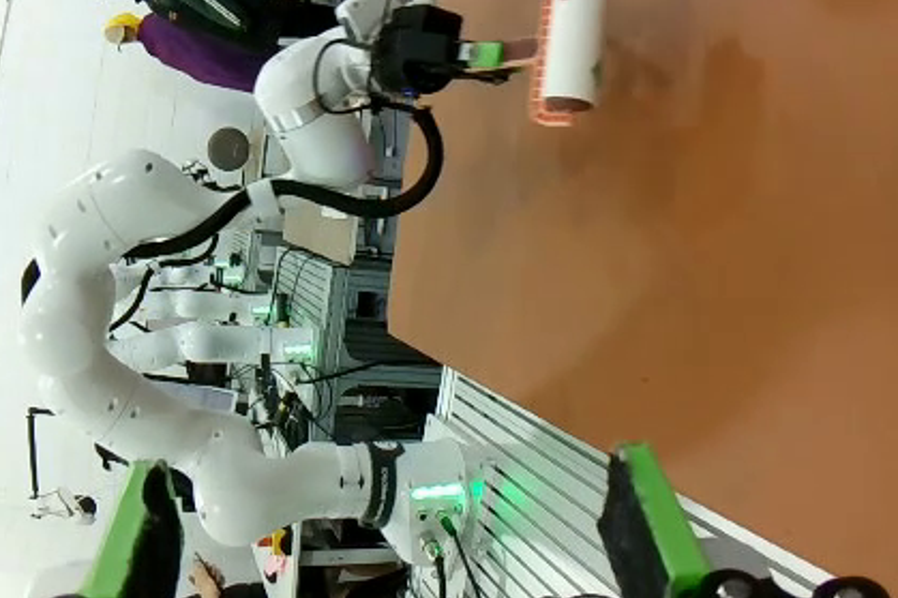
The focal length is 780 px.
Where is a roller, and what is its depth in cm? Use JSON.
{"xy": [564, 86], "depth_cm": 61.9}
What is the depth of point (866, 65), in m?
0.433
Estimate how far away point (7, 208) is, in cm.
408.3
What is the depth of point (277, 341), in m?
2.304
